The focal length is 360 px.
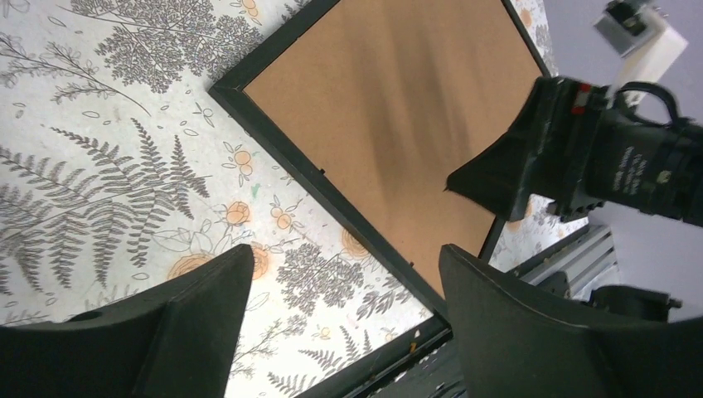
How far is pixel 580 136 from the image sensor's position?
0.240 m

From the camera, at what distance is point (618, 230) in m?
0.663

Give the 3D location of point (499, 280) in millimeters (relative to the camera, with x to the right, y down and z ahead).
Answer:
(41, 22, 99)

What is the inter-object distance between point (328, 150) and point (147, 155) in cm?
14.1

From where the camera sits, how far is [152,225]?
24.0cm

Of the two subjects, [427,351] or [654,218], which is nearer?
[427,351]

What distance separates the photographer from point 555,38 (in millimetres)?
655

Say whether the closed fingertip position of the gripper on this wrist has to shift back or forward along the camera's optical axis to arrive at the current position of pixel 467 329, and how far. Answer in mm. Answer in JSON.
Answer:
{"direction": "back", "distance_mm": 36}

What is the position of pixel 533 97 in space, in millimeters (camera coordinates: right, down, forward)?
(120, -70, 235)

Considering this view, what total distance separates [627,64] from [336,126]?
0.221m

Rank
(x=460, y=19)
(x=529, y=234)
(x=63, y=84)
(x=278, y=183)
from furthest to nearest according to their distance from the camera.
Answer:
(x=529, y=234)
(x=460, y=19)
(x=278, y=183)
(x=63, y=84)

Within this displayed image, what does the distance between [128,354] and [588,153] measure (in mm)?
272

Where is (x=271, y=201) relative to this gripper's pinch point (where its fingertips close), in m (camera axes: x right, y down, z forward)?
(-0.064, -0.020, 0.141)

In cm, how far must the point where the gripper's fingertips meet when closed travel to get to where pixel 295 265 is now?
15.8

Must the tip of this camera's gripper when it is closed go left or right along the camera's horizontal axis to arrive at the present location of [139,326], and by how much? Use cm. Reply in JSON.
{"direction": "left", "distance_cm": 3.8}

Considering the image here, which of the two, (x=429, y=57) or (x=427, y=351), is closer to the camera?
(x=427, y=351)

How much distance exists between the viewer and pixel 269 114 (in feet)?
0.937

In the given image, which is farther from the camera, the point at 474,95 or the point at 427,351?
the point at 474,95

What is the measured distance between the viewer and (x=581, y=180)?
24.4 centimetres

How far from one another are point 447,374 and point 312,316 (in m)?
0.185

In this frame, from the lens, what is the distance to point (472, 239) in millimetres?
423

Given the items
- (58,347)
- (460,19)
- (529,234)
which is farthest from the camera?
(529,234)

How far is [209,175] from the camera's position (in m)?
0.264

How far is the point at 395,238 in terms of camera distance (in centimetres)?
35.2

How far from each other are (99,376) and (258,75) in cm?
26.4

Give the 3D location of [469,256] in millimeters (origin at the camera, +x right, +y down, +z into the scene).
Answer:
(40, 19, 123)

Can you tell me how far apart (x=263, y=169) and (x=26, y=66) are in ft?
0.506
